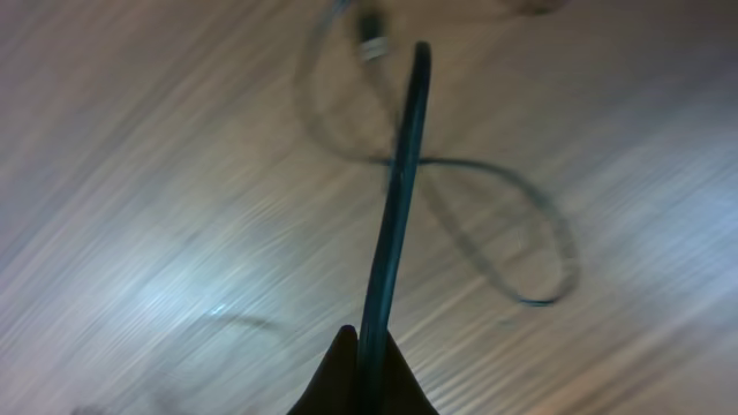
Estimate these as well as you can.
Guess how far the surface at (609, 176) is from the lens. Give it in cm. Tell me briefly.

Approximately 26.1 cm.

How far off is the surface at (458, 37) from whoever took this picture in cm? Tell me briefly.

26.3 cm, roughly.

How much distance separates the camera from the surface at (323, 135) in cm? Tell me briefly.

Roughly 28.4 cm from the viewpoint.

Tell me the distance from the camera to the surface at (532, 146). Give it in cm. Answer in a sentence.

The depth is 26.5 cm.

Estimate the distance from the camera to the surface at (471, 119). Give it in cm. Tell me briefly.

Estimated at 26.8 cm.

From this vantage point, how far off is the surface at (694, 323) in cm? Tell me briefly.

About 26.5 cm.

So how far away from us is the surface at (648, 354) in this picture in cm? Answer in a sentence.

It's 27.2 cm away.

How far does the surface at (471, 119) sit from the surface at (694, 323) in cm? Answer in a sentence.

The distance is about 21.7 cm.

